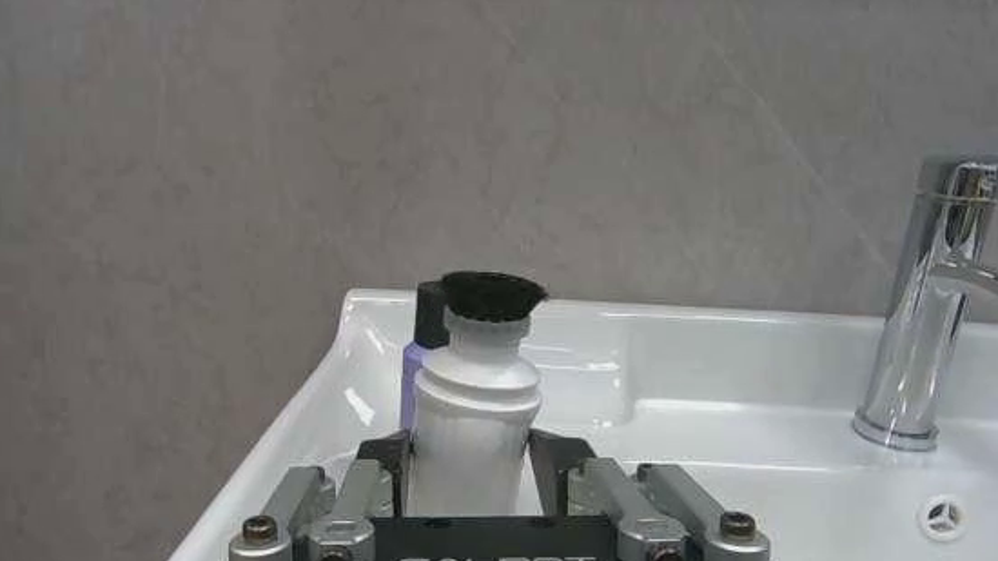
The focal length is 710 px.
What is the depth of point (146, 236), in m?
0.553
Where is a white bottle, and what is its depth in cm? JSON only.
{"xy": [476, 391], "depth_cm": 19.2}
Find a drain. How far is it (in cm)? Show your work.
Position in the image: (939, 518)
Edge pixels: (941, 496), (941, 541)
Size in pixels = 541 - 496 = 45 px
Real size: about 2.7 cm
Distance = focal length * real size / size in pixels = 710 * 2.7 / 45 = 42.6 cm
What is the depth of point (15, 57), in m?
0.529
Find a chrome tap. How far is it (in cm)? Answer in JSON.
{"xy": [939, 271], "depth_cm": 42.6}
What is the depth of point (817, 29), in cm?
48.6
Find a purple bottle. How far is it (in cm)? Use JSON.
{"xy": [427, 325], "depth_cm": 32.2}
